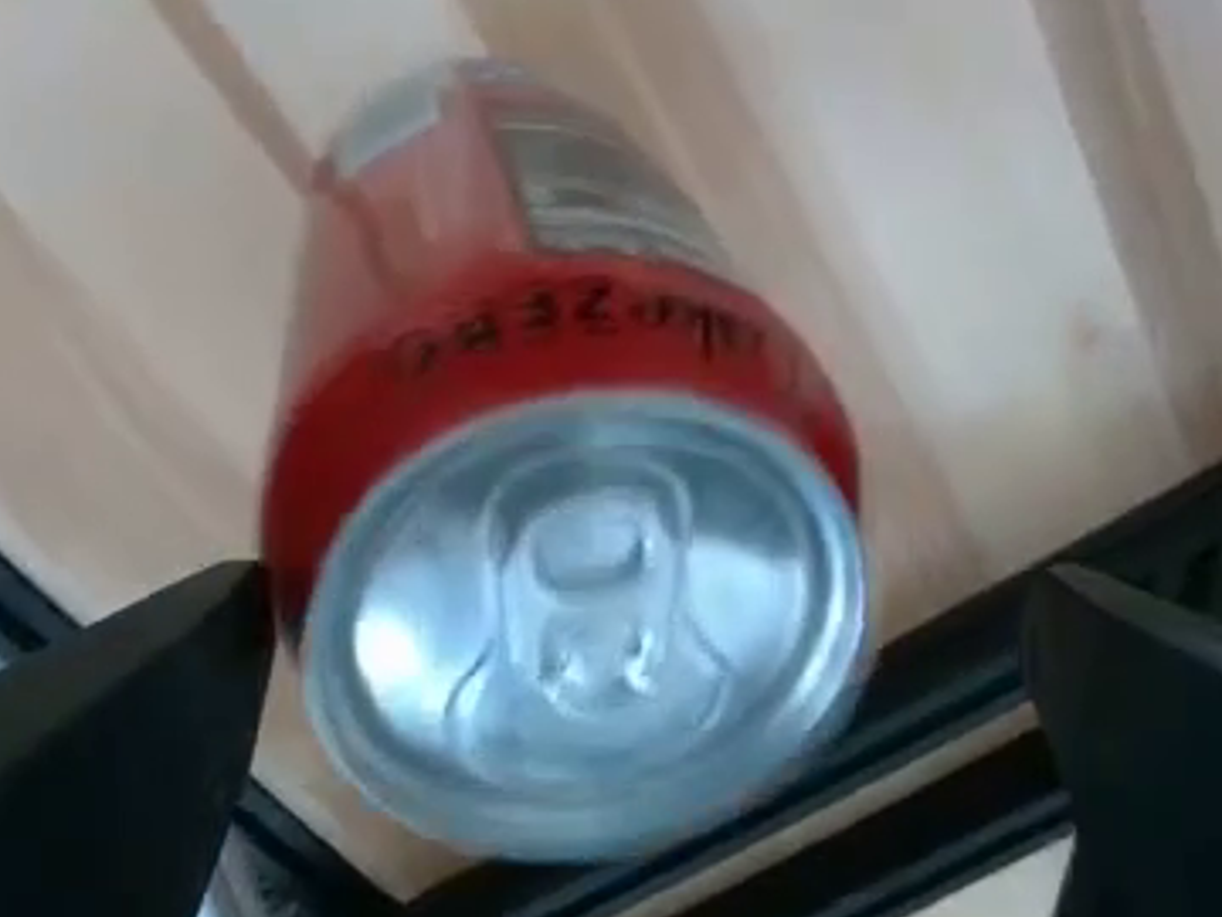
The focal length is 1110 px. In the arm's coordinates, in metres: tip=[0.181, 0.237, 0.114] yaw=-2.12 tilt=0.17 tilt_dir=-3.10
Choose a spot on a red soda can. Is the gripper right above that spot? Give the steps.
Red soda can: pixel (565, 534)
Spot straight below the gripper: (653, 611)
Error right in the picture ≈ -0.010 m
Error up in the picture ≈ 0.012 m
Picture right, in the arm's axes = (cos(yaw), sin(yaw)) = (cos(-2.12), sin(-2.12)) = (-0.522, -0.853)
Picture up, in the arm's axes = (-sin(yaw), cos(yaw)) = (0.853, -0.522)
Move = error right * picture right + error up * picture up = -0.010 * (-0.522, -0.853) + 0.012 * (0.853, -0.522) = (0.015, 0.002) m
Target = tip + move = (0.181, 0.237) + (0.015, 0.002) = (0.196, 0.239) m
Distance to move = sqrt(0.015^2 + 0.002^2) = 0.015 m
Lined up (within 0.02 m)? 0.015 < 0.02, so yes
